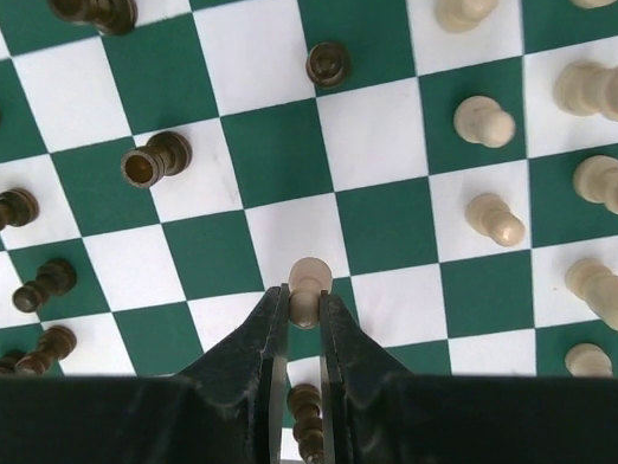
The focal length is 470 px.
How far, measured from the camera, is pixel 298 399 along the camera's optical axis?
0.21 m

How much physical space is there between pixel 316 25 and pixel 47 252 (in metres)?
0.15

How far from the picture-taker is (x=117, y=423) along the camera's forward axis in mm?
32

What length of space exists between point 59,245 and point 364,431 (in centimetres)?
19.3

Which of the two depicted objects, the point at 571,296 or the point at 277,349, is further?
the point at 571,296

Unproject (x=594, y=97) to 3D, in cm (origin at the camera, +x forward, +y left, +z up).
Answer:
(14.1, -8.7, 4.1)

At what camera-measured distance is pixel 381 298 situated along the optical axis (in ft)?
0.65

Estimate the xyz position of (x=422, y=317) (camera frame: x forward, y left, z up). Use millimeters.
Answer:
(199, -49, -37)

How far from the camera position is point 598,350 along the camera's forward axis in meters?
0.19

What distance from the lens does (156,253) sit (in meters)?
0.20

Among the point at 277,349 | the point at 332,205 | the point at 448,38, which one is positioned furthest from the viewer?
the point at 332,205

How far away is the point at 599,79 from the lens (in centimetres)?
13.8

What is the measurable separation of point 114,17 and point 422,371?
0.19 meters

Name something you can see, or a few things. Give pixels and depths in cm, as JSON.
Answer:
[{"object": "cream pawn", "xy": [308, 278], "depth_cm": 15.4}]

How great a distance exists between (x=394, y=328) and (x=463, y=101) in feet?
0.32

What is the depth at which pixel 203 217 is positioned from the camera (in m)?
0.19

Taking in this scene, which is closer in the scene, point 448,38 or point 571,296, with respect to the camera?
point 448,38

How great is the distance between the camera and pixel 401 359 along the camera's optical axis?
207 mm
